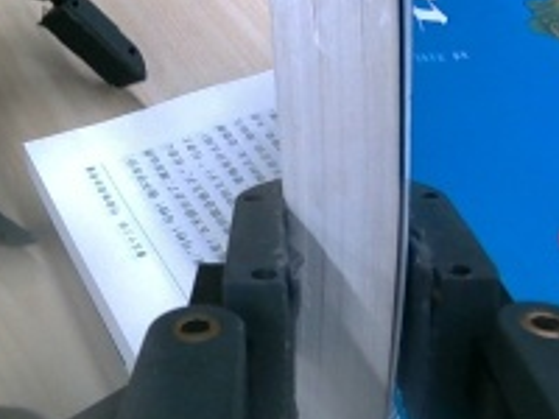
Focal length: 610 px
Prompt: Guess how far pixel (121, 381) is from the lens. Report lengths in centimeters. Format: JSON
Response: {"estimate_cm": 20.3}

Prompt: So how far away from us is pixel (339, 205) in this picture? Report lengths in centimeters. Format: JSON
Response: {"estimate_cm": 8.8}

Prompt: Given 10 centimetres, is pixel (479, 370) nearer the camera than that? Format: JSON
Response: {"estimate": true}

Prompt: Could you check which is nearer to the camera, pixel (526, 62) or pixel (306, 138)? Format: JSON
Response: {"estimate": "pixel (306, 138)"}

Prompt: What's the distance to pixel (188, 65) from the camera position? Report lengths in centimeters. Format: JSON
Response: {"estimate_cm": 25.7}

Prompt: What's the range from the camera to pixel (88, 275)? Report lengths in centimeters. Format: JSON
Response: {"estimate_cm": 20.3}

